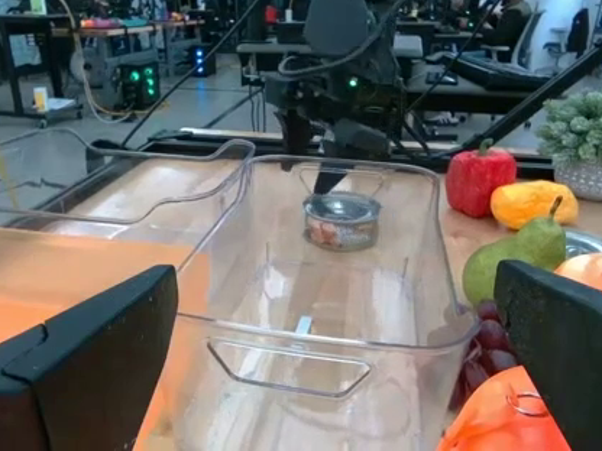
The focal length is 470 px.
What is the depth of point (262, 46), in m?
1.140
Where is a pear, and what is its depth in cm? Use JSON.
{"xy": [534, 246], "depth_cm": 34.1}
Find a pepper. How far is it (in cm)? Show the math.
Pixel: (482, 169)
Edge pixels: (456, 209), (498, 149)
Size in pixels = sqrt((498 - 456)^2 + (209 - 149)^2) = 73 px
Physical size: about 8.6 cm
Distance = focal length * physical size / size in pixels = 470 * 8.6 / 73 = 55.4 cm
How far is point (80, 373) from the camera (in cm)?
6.8
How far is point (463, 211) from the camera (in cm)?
55.8
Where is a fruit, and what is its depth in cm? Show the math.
Pixel: (521, 200)
Edge pixels: (492, 209), (574, 199)
Size in pixels = sqrt((574 - 492)^2 + (209 - 199)^2) = 83 px
Physical size: about 9.2 cm
Distance = focal length * physical size / size in pixels = 470 * 9.2 / 83 = 52.1 cm
